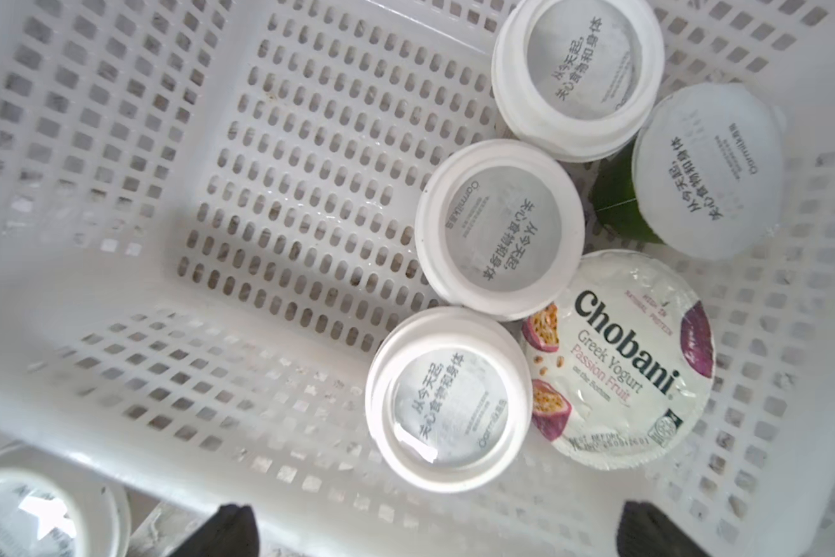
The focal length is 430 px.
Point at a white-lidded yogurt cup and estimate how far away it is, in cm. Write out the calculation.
Location: (497, 213)
Edges: (420, 199), (580, 255)
Span in pixels = sqrt((580 - 420)^2 + (255 - 199)^2) = 170 px
Actual span: about 6.9 cm
Depth = focal length * actual span / span in pixels = 430 * 6.9 / 170 = 17.5 cm
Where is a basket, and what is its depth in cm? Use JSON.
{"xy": [201, 83], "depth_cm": 23.4}
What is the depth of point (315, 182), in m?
0.249
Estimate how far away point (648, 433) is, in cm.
20.0
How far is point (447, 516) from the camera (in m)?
0.171
